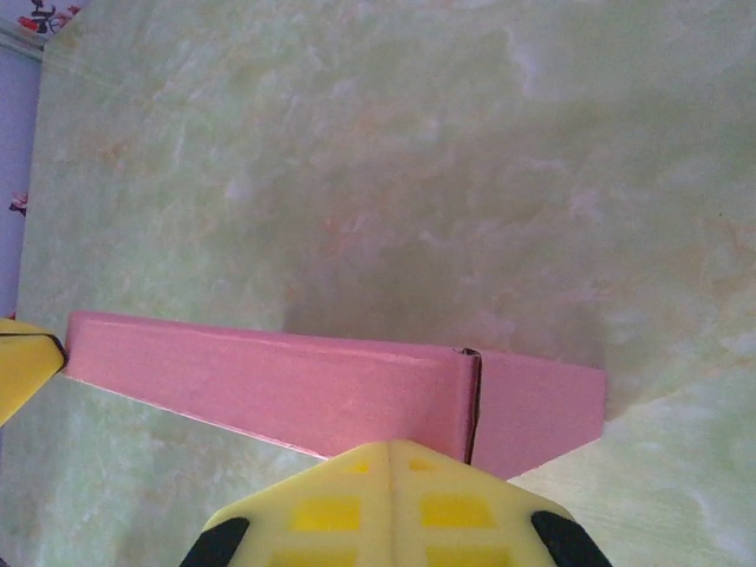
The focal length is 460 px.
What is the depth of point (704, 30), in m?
0.183
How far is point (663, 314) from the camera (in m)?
0.181
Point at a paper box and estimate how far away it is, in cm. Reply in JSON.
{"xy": [295, 380], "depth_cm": 12.0}
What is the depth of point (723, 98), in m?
0.177
